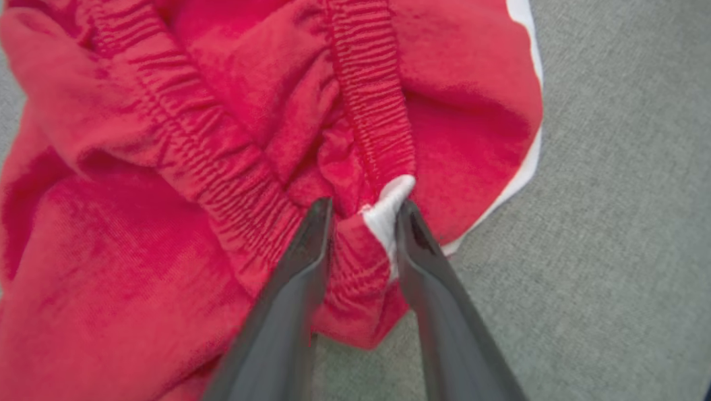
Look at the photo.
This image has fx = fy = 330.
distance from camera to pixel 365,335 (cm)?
It's about 10.2 centimetres away.

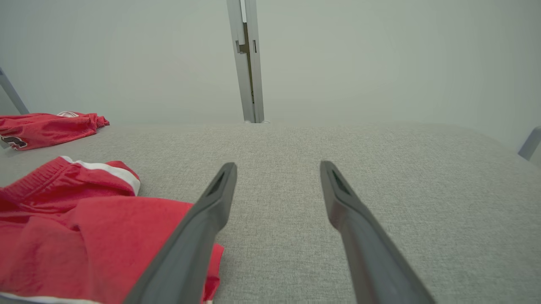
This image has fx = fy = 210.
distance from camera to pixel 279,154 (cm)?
It's about 32.1 centimetres away.

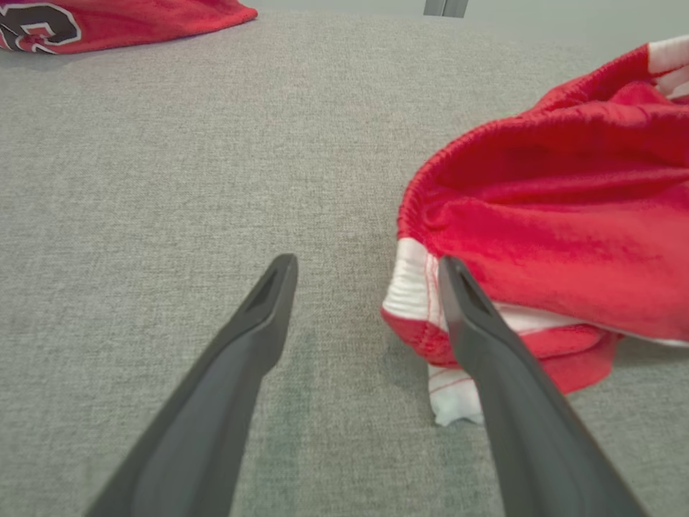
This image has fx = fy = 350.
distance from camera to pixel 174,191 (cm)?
It's about 16.9 centimetres away.

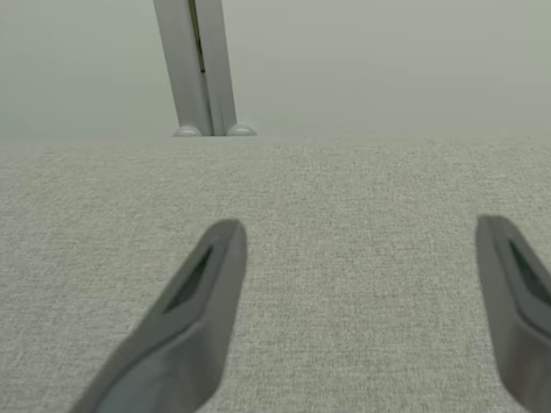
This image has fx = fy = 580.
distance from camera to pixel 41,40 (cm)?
It's about 71.2 centimetres away.

